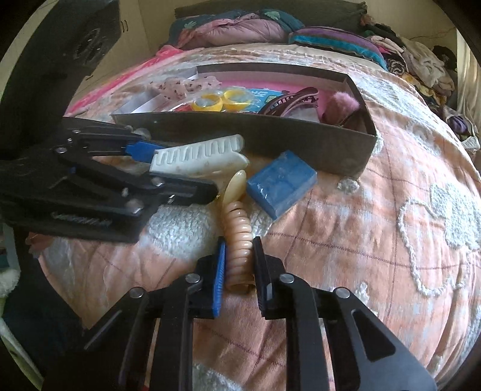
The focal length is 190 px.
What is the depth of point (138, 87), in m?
0.372
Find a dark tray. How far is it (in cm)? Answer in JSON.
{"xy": [270, 135], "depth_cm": 13.2}
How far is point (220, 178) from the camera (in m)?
0.131
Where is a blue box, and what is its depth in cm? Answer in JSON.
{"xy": [281, 183], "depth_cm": 11.4}
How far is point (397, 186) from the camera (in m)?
0.119
